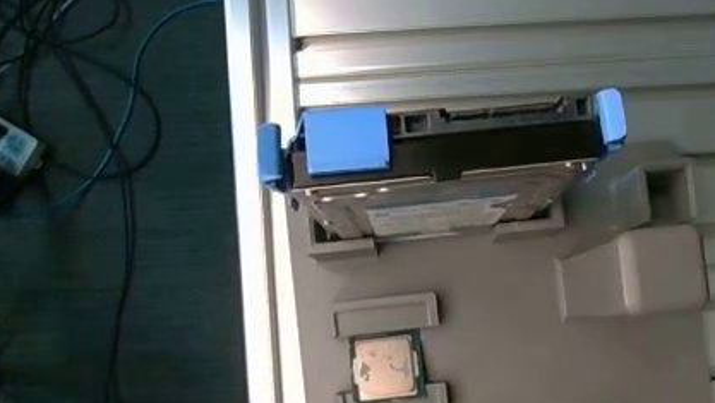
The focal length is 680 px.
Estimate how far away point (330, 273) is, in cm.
36.3
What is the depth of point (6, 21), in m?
1.18
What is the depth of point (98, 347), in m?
1.18
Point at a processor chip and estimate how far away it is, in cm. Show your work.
Location: (388, 359)
Endpoints: (351, 371), (419, 364)
Size in the image = √((419 − 351)² + (371 − 364)²) = 68 px
Real size ≈ 3.6 cm
Depth = focal length × real size ÷ size in the image = 680 × 3.6 ÷ 68 = 36.0 cm
